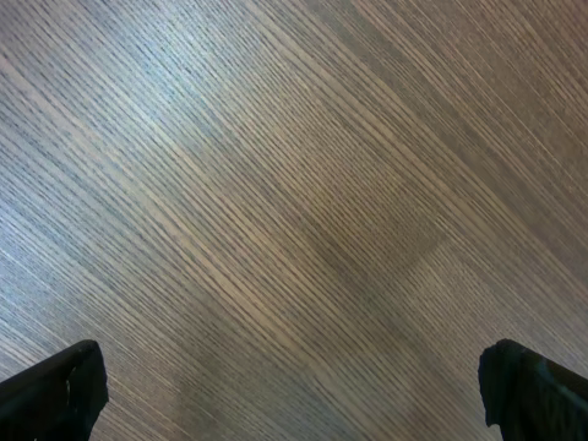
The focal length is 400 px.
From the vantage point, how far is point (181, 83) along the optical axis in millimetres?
178

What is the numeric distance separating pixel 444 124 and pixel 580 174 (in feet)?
0.26

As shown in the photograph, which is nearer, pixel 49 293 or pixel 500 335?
pixel 49 293

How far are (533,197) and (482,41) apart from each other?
8.2 centimetres

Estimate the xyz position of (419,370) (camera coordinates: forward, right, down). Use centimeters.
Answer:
(20.3, 6.5, 7.7)

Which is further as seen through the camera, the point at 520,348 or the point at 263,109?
the point at 263,109

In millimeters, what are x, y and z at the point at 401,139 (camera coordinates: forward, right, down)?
(190, 51, -39)

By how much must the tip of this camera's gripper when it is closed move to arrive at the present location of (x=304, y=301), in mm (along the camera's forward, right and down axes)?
(98, 4, 6)

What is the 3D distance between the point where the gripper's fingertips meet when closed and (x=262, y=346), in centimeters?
10.4

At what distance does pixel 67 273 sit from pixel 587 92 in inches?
10.49

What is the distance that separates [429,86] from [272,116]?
0.08 metres

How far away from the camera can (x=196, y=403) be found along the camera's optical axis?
19.4 centimetres

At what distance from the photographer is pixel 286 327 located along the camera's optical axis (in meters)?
0.19

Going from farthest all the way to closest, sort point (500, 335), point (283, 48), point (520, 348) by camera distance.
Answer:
point (500, 335) → point (283, 48) → point (520, 348)

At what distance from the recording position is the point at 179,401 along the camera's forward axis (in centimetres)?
19.3

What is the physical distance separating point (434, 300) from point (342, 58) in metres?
0.13

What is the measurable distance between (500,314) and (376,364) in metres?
0.07

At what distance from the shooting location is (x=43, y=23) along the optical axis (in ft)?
0.56

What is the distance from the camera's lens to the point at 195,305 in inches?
7.43

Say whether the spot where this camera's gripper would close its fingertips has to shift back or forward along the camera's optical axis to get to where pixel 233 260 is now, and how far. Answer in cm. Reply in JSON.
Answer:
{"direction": "forward", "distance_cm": 9.3}

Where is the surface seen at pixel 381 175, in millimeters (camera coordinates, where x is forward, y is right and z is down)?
(191, 42, -21)

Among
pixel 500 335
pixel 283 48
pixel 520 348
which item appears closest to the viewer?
pixel 520 348

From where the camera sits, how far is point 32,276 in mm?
180

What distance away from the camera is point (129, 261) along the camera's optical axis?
0.602ft

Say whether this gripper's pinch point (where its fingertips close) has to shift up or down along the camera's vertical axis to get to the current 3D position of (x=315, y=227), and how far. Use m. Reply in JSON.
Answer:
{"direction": "up", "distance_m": 0.031}

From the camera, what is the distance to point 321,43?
182 mm
